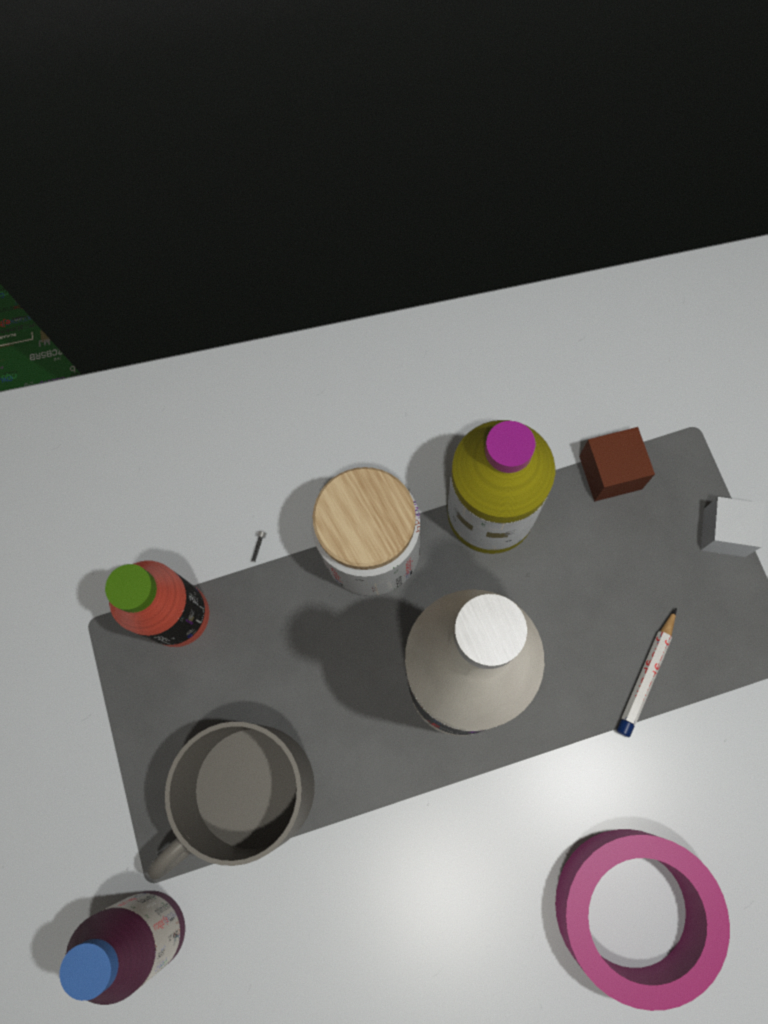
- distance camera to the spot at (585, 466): 0.690 meters
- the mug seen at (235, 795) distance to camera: 0.639 meters
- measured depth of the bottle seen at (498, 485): 0.561 meters
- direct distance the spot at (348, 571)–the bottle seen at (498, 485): 0.120 meters
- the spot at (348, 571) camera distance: 0.599 meters
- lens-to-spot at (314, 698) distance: 0.659 meters
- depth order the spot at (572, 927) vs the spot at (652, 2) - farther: the spot at (652, 2)
